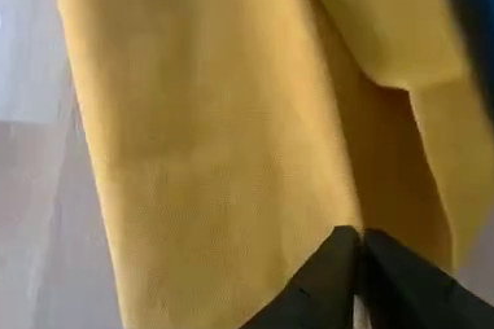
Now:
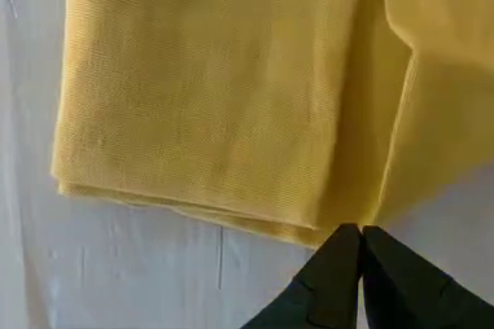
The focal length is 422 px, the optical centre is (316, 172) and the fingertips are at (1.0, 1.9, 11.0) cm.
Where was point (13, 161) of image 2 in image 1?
[43, 265]
